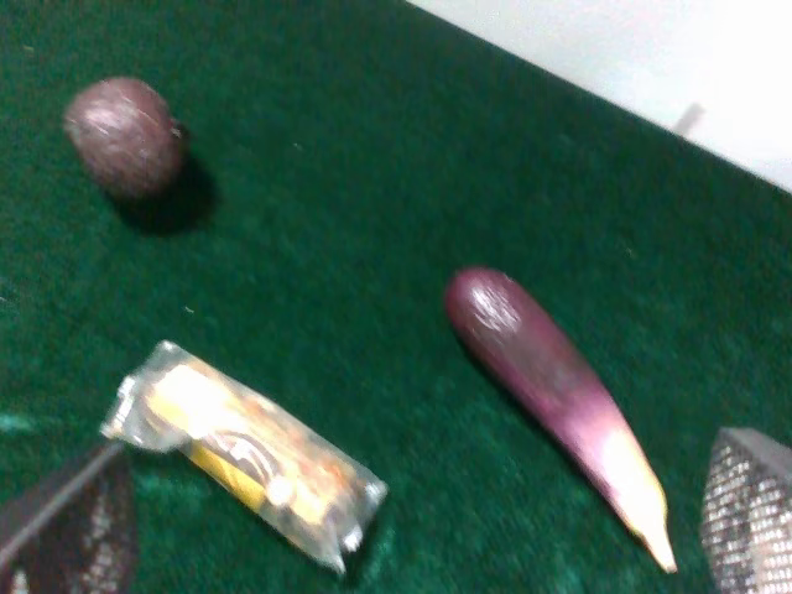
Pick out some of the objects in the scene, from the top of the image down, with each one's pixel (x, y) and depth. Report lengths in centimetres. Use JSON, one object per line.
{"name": "dark purple round fruit", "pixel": [125, 135], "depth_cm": 37.3}
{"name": "purple eggplant", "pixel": [500, 324], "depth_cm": 37.8}
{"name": "wrapped snack bar", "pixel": [323, 501], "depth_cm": 34.1}

